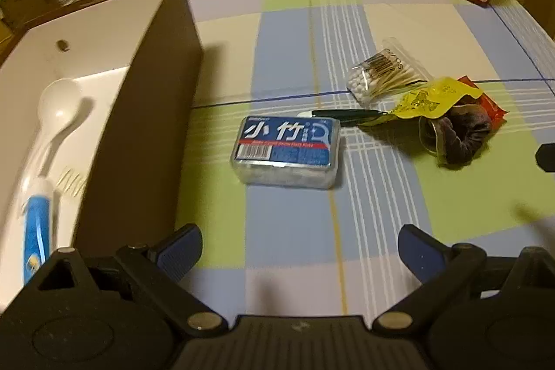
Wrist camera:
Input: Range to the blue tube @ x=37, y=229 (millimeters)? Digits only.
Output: 228
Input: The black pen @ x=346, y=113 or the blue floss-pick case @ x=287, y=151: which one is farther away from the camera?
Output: black pen
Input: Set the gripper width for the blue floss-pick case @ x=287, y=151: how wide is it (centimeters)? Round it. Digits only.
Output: 6
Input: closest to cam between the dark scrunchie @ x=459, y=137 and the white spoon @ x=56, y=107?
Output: dark scrunchie
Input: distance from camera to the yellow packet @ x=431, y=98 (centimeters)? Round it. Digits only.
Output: 27
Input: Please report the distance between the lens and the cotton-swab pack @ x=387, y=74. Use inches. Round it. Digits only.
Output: 12
